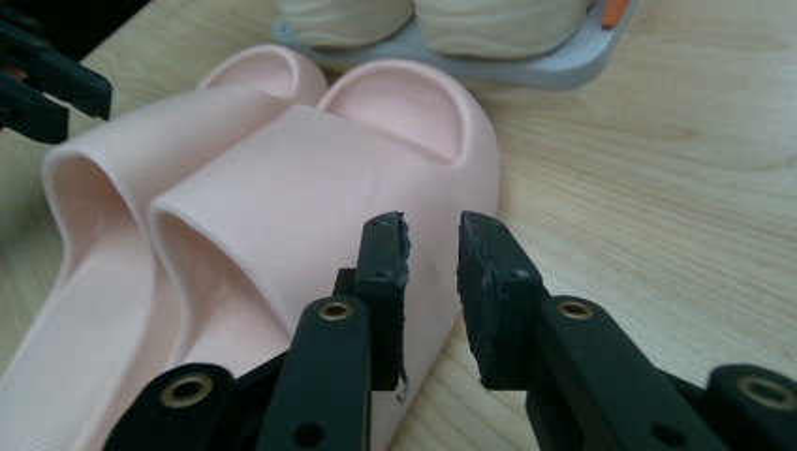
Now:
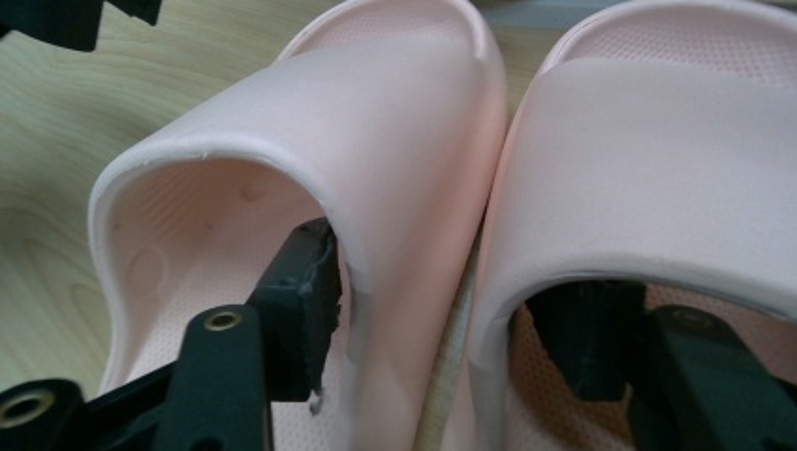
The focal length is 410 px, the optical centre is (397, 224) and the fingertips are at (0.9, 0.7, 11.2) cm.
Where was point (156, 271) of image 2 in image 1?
[94, 221]
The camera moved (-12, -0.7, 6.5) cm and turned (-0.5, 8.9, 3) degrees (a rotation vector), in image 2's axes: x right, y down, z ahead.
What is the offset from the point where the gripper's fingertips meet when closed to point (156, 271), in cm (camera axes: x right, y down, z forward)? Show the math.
Same point in image 1: (94, 221)
Lens distortion: small
With the camera's turn undone = (94, 221) rotated by (0.5, -8.9, -3) degrees = (-18, 237)
Parallax in x = -18 - 156 = -174 px
Pixels from centre = -18 - 397 = -415 px
Depth = (focal length · move right - pixels from centre · move ahead) / parallax = (410 · (-12) - (-415) · 6.5) / (-174) = (-4920 - (-2697.5)) / (-174) = -2222.5 / (-174) = 12.8 cm
Right of the camera = (x - centre x) · depth / focal length = (156 - 397) · 12.8 / 410 = -7.5 cm
Down from the camera = (y - centre y) · depth / focal length = (271 - 224) · 12.8 / 410 = 1.5 cm
From the fingertips = (right, down, depth) - fingertips = (-7.5, 1.5, 12.8) - (0.9, 0.7, 11.2) = (-8.4, 0.8, 1.6) cm
If I closed now, would that point be between the fingertips? no
